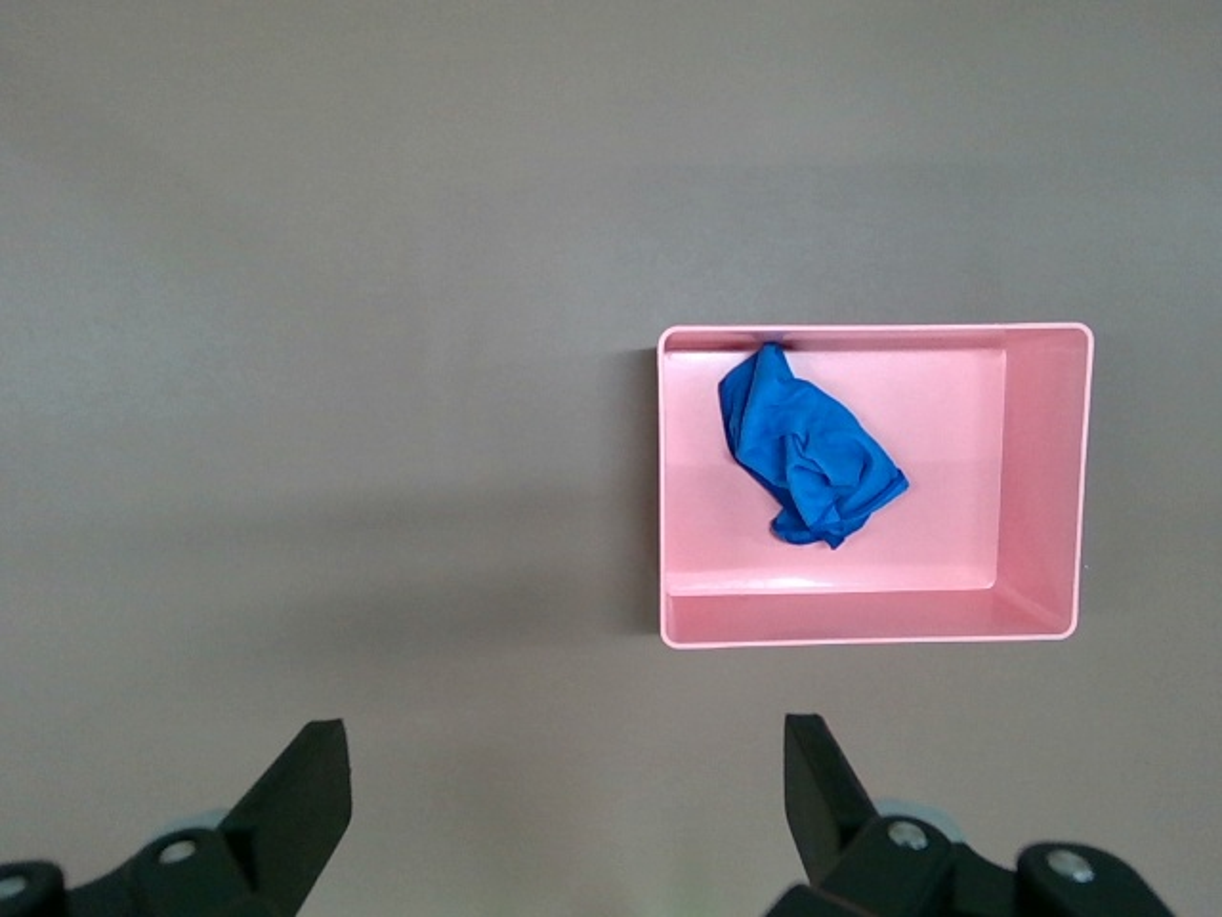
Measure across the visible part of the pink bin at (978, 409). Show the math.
True span ~ 33.1 cm
Edge pixels: (661, 487), (1083, 483)
Span in pixels = sqrt((1083 - 661)**2 + (487 - 483)**2) = 422 px
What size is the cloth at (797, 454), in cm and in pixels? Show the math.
True span ~ 16.9 cm
Edge pixels: (729, 375), (860, 527)
Span in pixels = sqrt((860 - 729)**2 + (527 - 375)**2) = 201 px
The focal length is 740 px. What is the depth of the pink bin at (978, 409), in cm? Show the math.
Distance from the camera = focal length * true span / span in pixels = 740 * 33.1 / 422 = 58.0 cm
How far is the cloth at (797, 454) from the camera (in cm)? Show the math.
Distance from the camera = focal length * true span / span in pixels = 740 * 16.9 / 201 = 62.2 cm
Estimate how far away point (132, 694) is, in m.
0.666
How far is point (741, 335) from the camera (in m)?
0.574
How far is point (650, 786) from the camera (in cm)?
68.2
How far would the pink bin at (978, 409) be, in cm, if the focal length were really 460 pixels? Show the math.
Distance from the camera = focal length * true span / span in pixels = 460 * 33.1 / 422 = 36.1 cm
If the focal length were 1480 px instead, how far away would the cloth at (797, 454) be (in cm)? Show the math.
Distance from the camera = focal length * true span / span in pixels = 1480 * 16.9 / 201 = 124.4 cm
